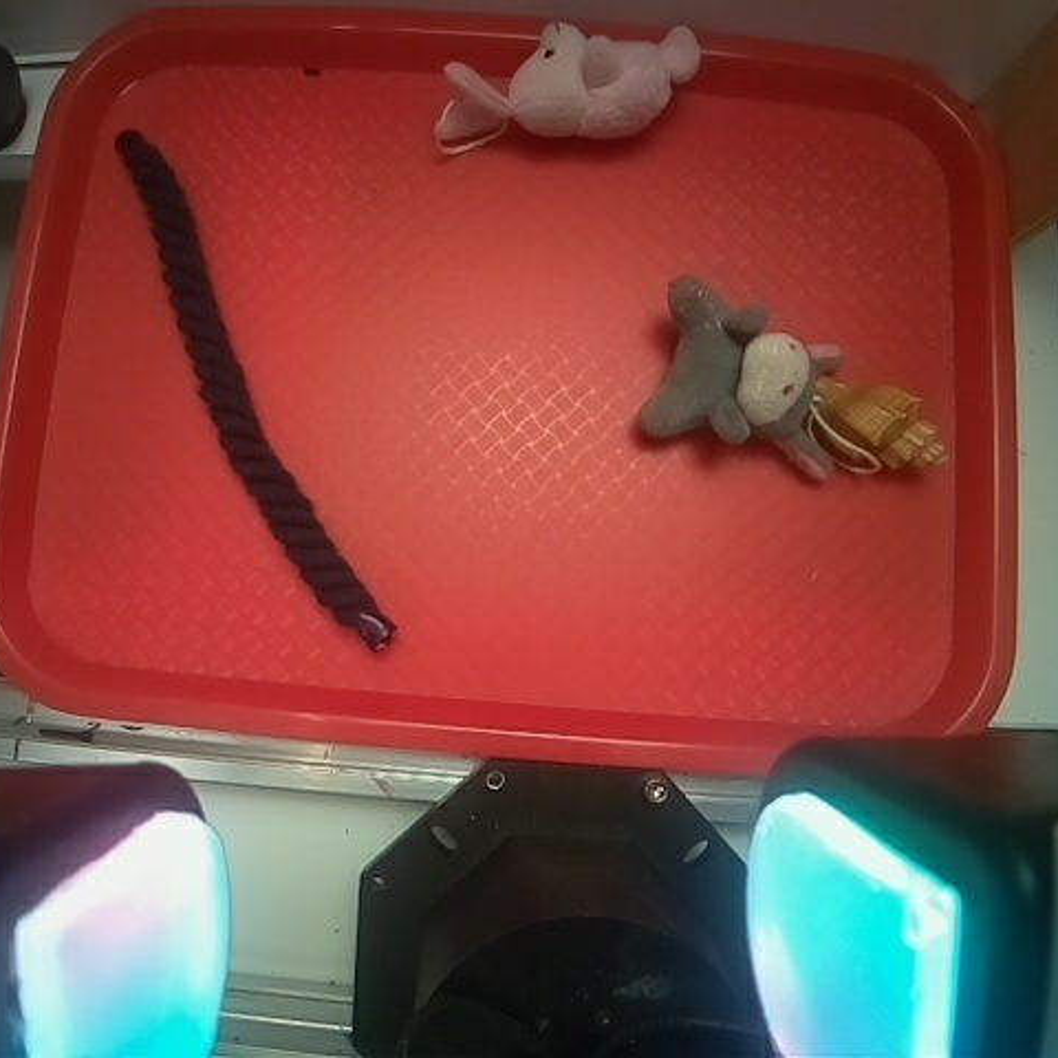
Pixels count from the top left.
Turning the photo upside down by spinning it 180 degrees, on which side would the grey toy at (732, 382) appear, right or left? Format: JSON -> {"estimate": "left"}
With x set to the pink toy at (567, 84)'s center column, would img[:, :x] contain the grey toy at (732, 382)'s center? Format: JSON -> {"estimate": "no"}
